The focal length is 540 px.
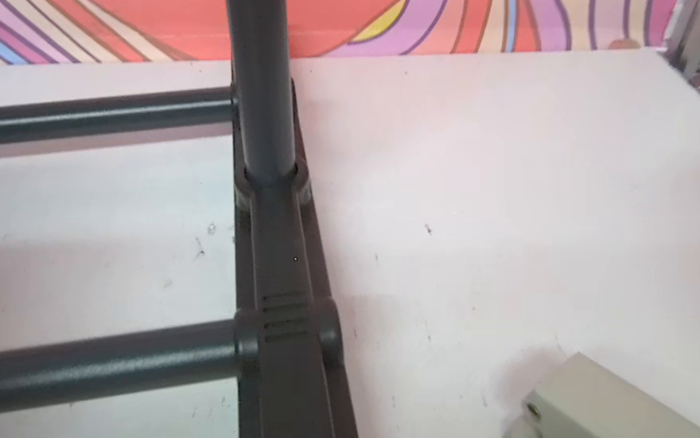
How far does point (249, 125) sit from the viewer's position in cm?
21.3

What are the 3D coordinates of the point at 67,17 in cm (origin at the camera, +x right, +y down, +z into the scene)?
(-22.7, -15.1, 42.4)

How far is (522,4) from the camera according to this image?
0.424 metres

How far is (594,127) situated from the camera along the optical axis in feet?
1.098

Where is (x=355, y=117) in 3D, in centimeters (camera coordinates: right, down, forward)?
(0.3, -6.2, 34.5)

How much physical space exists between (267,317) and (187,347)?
0.092ft

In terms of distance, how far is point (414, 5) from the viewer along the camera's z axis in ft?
1.385

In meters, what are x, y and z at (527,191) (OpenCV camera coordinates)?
(0.095, -0.014, 0.289)

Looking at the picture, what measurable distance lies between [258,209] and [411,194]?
0.096 m

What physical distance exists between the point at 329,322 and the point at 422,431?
5.2cm

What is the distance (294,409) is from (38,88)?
328mm

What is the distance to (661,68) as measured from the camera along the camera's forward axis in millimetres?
386

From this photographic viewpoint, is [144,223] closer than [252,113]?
No

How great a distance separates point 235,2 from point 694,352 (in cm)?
21.7

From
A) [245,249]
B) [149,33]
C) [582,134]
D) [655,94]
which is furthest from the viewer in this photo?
[149,33]

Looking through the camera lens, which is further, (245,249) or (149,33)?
(149,33)

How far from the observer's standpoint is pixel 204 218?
274 millimetres

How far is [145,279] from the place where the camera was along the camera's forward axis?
0.808 ft

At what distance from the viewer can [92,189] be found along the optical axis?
0.291m

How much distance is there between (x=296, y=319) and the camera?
7.15 inches

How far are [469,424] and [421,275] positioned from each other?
6.9 cm

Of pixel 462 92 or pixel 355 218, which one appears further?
pixel 462 92

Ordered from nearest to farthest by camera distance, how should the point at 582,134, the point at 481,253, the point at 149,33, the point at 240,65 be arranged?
the point at 240,65 → the point at 481,253 → the point at 582,134 → the point at 149,33
